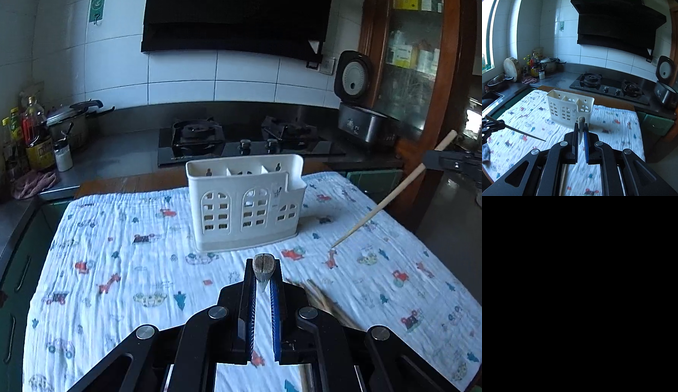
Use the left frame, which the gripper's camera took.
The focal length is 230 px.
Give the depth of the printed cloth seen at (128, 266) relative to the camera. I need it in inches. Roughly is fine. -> 14
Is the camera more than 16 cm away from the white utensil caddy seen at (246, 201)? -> Yes
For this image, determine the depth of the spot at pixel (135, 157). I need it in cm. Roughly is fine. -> 77
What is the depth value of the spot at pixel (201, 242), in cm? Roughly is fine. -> 38
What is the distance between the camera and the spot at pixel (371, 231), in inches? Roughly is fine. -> 18
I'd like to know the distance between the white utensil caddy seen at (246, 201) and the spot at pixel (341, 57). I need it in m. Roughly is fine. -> 1.08
